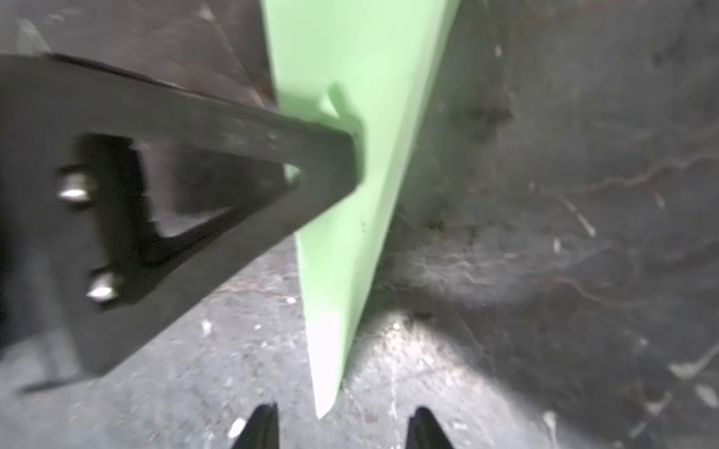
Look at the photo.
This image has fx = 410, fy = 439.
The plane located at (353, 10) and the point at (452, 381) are 9.7 cm apart.
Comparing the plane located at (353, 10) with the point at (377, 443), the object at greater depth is the point at (377, 443).
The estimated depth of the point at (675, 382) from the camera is 9.4 cm.
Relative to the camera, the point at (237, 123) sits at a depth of 9.3 cm.
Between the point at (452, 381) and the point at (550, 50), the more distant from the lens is the point at (452, 381).
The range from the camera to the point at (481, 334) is 11.1 cm.
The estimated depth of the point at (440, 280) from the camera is 11.2 cm.
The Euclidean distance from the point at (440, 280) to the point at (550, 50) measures 5.8 cm.
